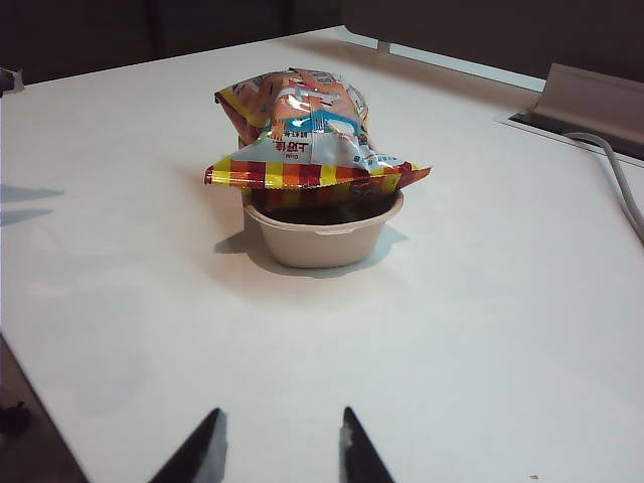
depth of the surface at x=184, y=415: 234 mm
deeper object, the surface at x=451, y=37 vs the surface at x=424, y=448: the surface at x=451, y=37
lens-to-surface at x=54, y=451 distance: 217 mm
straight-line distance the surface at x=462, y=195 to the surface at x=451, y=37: 416 mm
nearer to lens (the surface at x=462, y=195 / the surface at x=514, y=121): the surface at x=462, y=195
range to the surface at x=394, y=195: 319 mm
